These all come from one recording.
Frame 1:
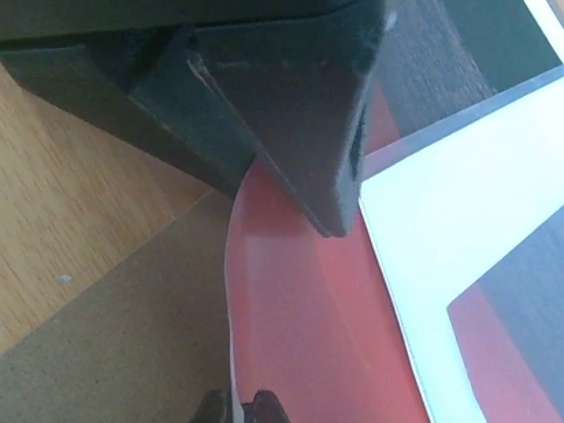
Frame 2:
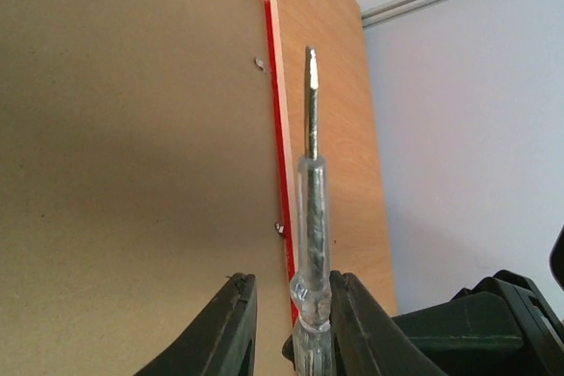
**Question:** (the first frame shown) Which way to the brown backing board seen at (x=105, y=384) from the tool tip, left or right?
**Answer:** Left

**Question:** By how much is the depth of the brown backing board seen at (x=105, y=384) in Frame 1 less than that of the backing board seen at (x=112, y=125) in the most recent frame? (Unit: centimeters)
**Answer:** 10.6 centimetres

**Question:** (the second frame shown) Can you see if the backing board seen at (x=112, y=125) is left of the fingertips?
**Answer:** Yes

